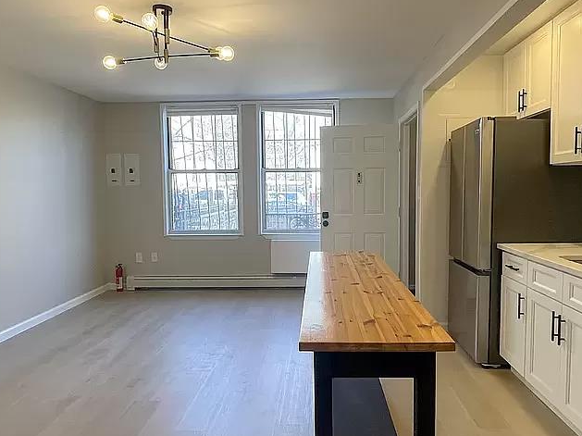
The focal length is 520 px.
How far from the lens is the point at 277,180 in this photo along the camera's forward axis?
6.64 m

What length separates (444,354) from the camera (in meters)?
3.91

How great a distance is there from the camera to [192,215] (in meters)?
6.74

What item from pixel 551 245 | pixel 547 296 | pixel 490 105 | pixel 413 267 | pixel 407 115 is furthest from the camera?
pixel 413 267

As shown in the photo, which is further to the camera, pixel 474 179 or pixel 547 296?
pixel 474 179

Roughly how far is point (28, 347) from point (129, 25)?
2.70 meters

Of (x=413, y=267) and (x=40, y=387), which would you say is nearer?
(x=40, y=387)

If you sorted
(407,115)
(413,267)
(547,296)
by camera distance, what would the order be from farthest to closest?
(413,267)
(407,115)
(547,296)

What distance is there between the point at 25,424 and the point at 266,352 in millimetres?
1747

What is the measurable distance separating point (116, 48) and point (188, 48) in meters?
0.54

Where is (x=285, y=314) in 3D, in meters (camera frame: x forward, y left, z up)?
(5.29, 0.05, -0.98)

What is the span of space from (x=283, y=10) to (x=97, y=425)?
263 centimetres

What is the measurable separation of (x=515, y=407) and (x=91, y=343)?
3289 mm

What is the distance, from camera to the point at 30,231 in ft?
16.3

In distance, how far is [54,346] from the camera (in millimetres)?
4307

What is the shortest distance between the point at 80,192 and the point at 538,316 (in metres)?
4.99

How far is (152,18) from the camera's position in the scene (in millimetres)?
2913

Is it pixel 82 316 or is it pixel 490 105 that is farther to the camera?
pixel 82 316

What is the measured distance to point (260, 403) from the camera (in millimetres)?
3131

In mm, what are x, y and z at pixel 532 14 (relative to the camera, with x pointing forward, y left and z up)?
(3327, -1563, 1316)

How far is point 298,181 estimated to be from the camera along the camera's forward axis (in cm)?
664

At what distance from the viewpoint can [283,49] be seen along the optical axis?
4100 millimetres

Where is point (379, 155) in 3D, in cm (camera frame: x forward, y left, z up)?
(594, -102, 72)
